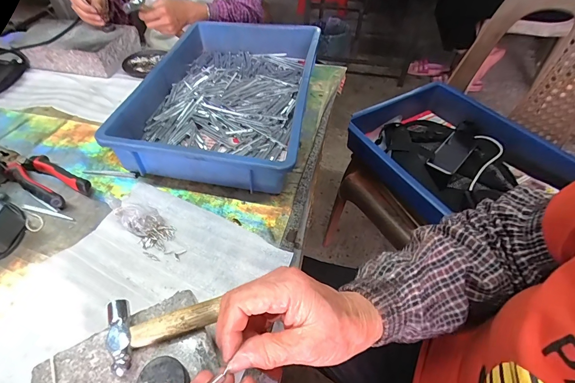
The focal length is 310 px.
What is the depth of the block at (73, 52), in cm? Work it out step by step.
Endpoints: (19, 39), (140, 49)
Actual size ≈ 29.4 cm
Size in the image = √((140 − 19)² + (49 − 39)²) = 121 px
Distance = focal length × actual size ÷ size in the image = 310 × 29.4 ÷ 121 = 75.3 cm
